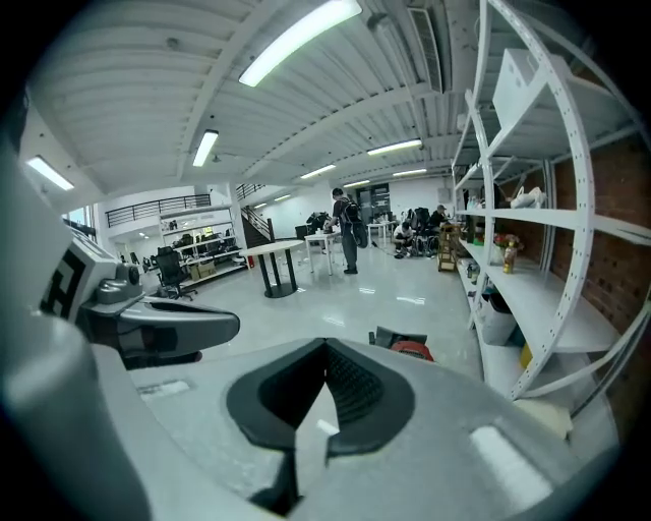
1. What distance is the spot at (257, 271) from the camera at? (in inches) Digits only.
145.3
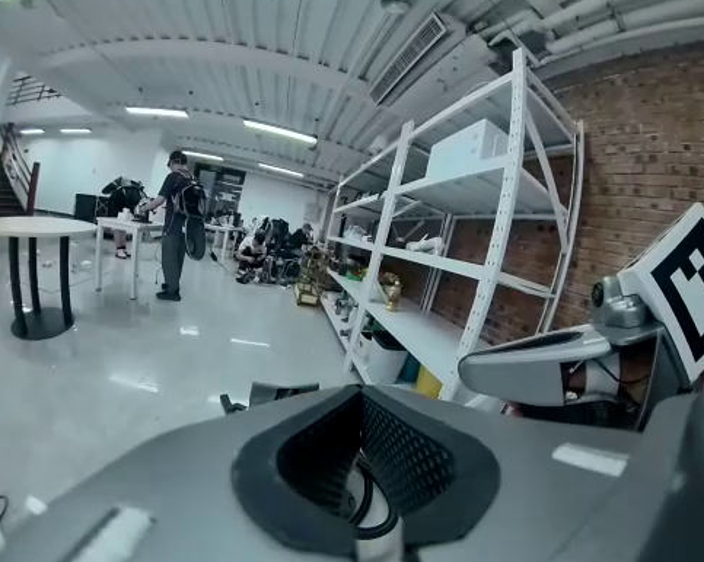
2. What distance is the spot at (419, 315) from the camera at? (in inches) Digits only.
61.4
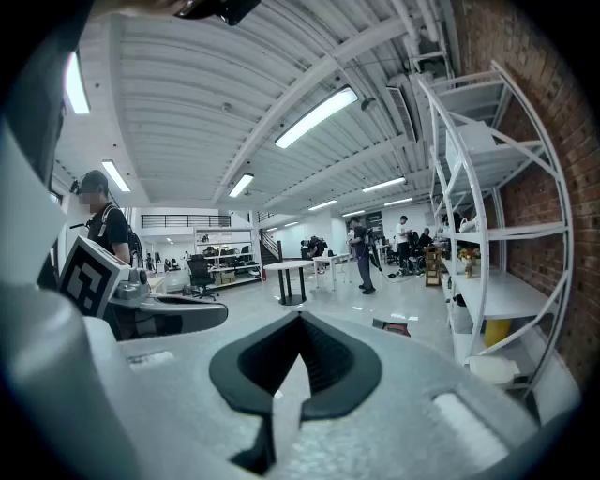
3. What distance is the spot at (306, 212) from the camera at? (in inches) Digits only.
201.6
